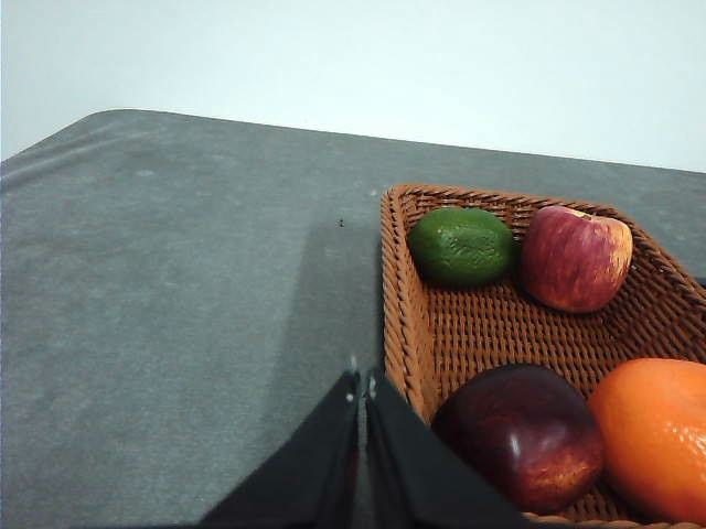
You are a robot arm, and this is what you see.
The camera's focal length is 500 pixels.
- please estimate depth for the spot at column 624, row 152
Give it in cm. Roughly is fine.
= 74
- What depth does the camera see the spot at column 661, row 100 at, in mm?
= 695
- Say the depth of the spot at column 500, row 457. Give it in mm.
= 192
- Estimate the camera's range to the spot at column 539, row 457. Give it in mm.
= 190
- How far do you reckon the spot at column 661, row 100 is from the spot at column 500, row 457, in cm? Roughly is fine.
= 68
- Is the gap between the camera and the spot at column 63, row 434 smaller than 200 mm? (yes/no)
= No
